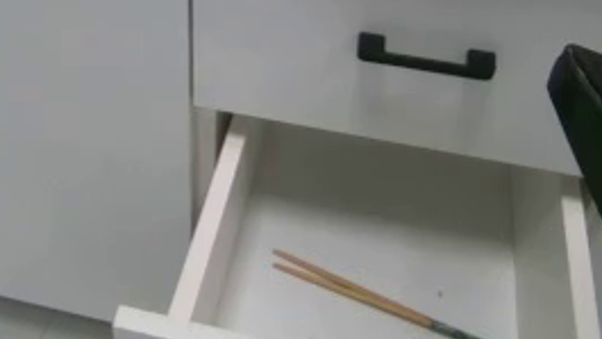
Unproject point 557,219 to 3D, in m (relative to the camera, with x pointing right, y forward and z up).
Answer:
(0.227, 0.688, -0.044)

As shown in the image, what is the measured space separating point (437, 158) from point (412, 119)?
25.3 centimetres

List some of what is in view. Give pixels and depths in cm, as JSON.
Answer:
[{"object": "open drawer", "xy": [223, 237], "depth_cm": 67.4}]

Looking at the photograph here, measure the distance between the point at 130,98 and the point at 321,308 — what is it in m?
0.28

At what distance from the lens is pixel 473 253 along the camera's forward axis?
0.80 meters

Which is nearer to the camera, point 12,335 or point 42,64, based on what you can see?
point 42,64

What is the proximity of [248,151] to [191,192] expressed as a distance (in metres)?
0.08

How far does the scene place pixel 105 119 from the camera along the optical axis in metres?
0.69

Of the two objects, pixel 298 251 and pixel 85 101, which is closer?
pixel 85 101

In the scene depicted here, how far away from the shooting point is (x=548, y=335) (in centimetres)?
67.0

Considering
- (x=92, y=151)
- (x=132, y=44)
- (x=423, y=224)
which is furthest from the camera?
(x=423, y=224)

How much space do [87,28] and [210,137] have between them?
0.16 m

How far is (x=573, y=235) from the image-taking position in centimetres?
66.4

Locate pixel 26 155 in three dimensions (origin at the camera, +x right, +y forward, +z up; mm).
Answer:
(-287, 743, 13)

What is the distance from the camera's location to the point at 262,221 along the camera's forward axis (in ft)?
2.60

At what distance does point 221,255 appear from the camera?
68.0 centimetres

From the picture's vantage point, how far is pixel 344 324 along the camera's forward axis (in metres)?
0.73

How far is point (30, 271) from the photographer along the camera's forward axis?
0.91m
